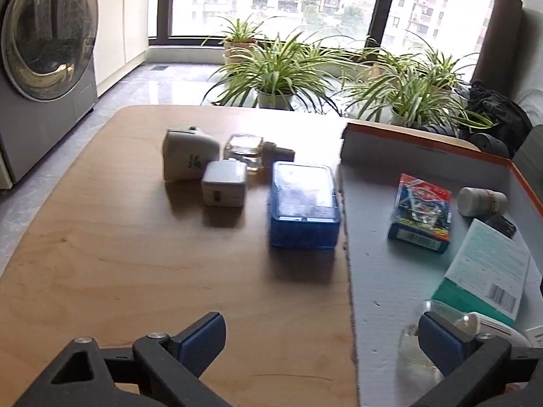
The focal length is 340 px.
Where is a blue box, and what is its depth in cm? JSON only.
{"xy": [304, 206], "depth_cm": 27.7}
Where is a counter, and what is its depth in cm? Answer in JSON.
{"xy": [119, 256], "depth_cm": 24.3}
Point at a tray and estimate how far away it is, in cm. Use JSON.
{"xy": [415, 273], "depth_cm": 28.5}
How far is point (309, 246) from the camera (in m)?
0.283
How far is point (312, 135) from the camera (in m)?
0.431
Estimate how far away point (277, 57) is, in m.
1.085
